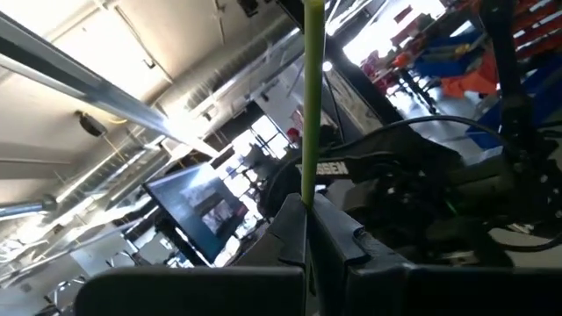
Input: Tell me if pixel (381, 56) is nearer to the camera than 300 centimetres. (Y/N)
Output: N.
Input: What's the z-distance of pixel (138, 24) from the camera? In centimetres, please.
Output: I'd estimate 266.4 centimetres.
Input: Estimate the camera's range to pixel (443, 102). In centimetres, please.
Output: Close to 352.0 centimetres.
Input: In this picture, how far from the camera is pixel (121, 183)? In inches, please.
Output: Roughly 173.4 inches.
